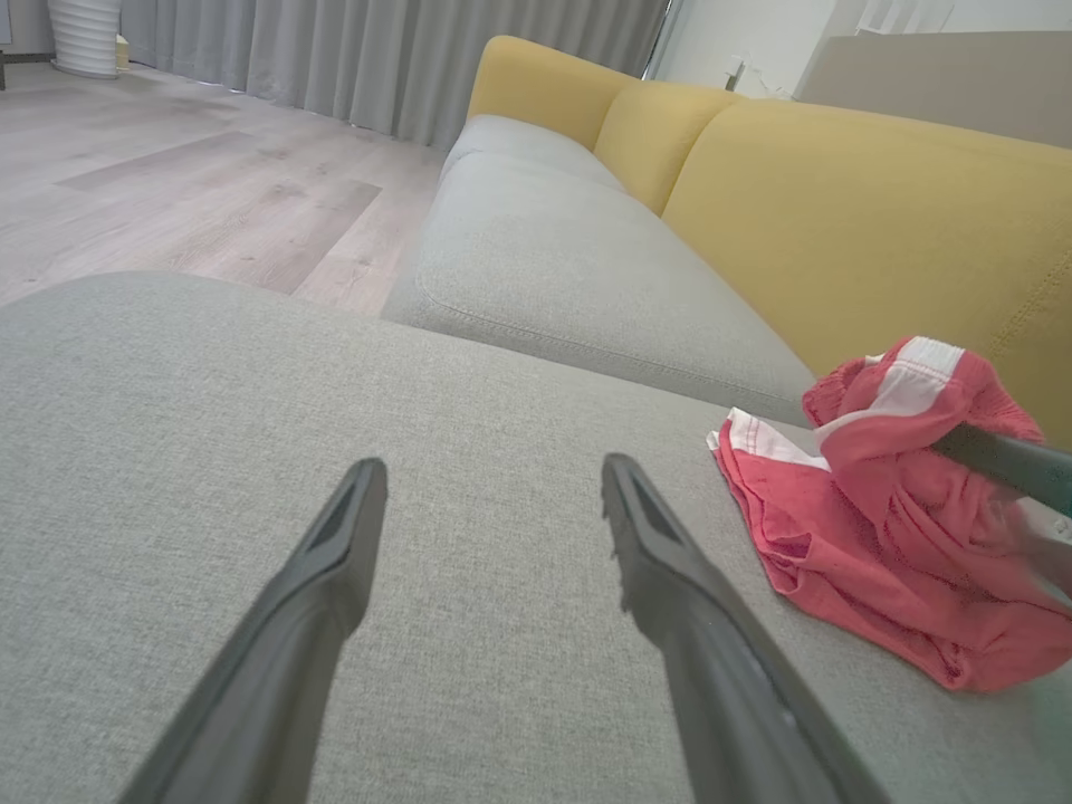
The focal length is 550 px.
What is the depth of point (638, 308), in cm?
66.0
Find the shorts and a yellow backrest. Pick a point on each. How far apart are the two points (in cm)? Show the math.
Shorts: at (892, 558), depth ≈ 26.5 cm
Yellow backrest: at (892, 223), depth ≈ 70.9 cm
Offset across the image ≈ 47.6 cm
Depth offset = 70.9 - 26.5 = 44.4 cm
Total distance = sqrt(offset across the image^2 + depth offset^2) = sqrt(47.6^2 + 44.4^2) = 65.1 cm
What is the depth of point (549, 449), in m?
0.32
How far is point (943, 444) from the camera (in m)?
0.24
